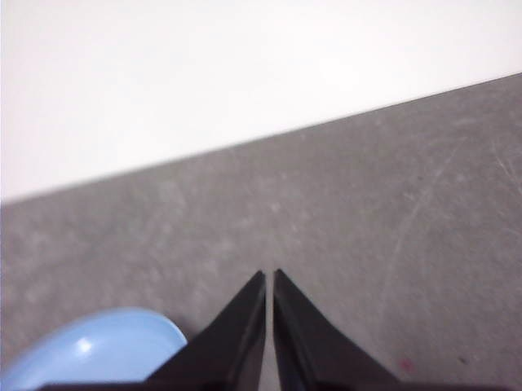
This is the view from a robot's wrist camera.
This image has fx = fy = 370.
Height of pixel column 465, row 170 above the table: 0.000 m.
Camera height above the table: 0.250 m.
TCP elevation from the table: 0.166 m.
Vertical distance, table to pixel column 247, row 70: 0.133 m.
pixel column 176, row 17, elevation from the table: 0.245 m.
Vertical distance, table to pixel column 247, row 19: 0.212 m.
